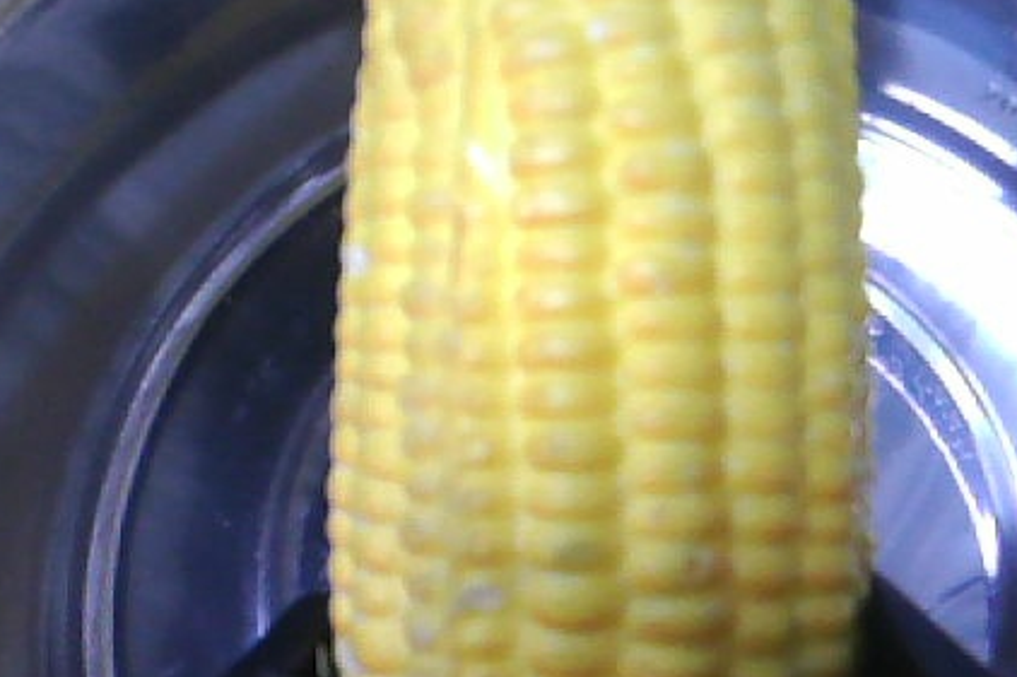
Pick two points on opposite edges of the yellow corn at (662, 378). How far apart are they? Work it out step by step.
Real span ≈ 4.1 cm
Edge pixels: (338, 378), (861, 378)
Span in the image = 861 − 338 = 523 px
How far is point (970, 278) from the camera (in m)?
0.210
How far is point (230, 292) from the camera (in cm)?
21.5
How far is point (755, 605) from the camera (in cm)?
8.4
